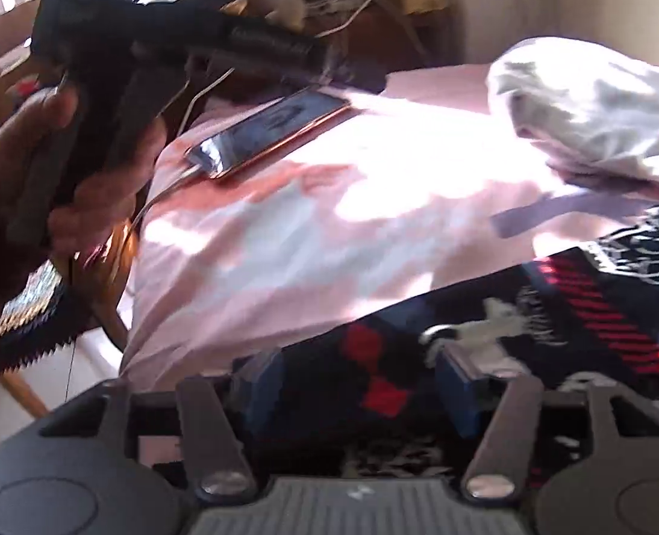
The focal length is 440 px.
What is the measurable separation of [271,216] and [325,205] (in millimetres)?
42

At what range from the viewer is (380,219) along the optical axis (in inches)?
12.19

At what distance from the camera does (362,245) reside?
29.6 cm

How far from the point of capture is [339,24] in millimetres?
664

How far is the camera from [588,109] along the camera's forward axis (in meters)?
0.316

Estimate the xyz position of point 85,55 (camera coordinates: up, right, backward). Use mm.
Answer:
(91, -109, -160)

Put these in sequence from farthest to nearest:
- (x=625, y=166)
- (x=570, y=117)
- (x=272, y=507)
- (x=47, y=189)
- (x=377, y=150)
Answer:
(x=377, y=150) > (x=570, y=117) > (x=625, y=166) > (x=47, y=189) > (x=272, y=507)

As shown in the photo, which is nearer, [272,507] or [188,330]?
[272,507]

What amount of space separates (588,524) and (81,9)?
0.742ft

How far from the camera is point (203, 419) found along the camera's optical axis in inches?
2.97

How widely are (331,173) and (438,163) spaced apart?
89mm

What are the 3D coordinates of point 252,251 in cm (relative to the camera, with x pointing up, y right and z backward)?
(1.1, -5.5, -31.8)

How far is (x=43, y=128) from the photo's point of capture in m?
0.171

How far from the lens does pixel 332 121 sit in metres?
0.447

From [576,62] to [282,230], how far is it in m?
0.312

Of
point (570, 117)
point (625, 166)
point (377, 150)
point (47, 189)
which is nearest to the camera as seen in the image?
point (47, 189)

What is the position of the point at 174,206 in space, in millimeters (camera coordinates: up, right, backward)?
(53, -140, -385)

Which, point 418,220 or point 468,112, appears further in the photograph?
point 468,112

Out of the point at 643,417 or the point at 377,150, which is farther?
the point at 377,150

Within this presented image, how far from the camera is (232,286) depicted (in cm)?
30.0

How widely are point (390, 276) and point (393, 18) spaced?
0.550m

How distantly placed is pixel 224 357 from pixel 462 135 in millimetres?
276

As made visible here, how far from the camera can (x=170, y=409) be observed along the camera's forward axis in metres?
0.085
